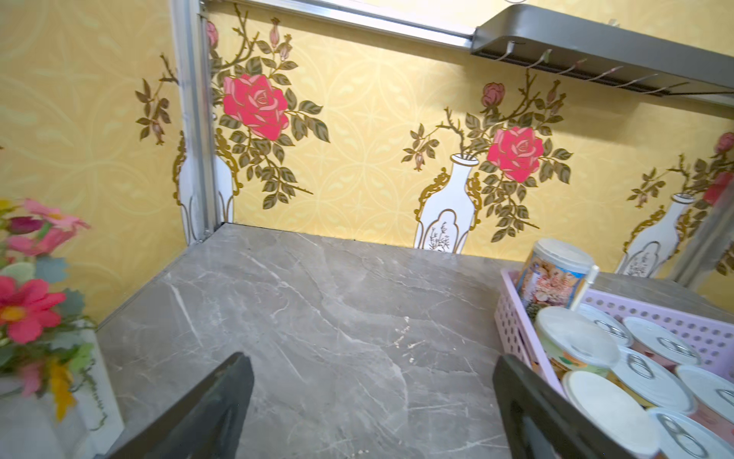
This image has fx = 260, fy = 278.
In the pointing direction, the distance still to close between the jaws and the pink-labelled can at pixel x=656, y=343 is 16.2 cm.
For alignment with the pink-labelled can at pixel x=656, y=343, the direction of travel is right.
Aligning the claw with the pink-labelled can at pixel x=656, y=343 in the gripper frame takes 36.6 cm right and 18.7 cm down.
